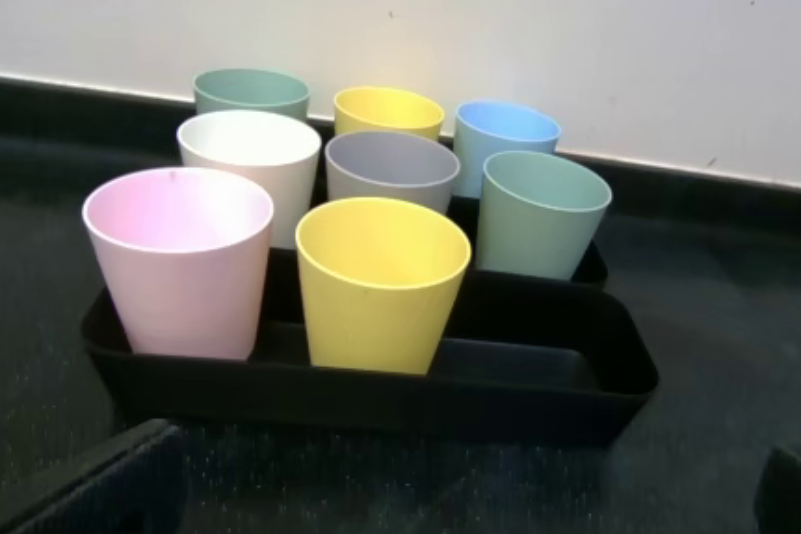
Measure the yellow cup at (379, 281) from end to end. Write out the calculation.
Real span ≈ 8.2 cm
Edges: (372, 368), (386, 199)
Span in pixels = √((386 − 372)² + (368 − 199)²) = 170 px
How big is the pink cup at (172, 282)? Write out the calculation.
Real span ≈ 8.7 cm
Edges: (168, 354), (180, 169)
Span in pixels = √((180 − 168)² + (354 − 169)²) = 185 px
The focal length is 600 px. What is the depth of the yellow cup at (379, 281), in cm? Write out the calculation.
Distance = focal length × real span / span in pixels = 600 × 8.2 / 170 = 28.9 cm
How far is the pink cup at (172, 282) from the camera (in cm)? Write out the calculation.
Distance = focal length × real span / span in pixels = 600 × 8.7 / 185 = 28.2 cm
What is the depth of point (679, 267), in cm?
50.2
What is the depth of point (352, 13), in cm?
42.9
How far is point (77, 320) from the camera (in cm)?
32.3
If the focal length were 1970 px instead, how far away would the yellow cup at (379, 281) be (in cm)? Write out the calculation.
Distance = focal length × real span / span in pixels = 1970 × 8.2 / 170 = 95.0 cm
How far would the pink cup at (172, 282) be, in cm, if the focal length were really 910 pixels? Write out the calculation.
Distance = focal length × real span / span in pixels = 910 × 8.7 / 185 = 42.8 cm
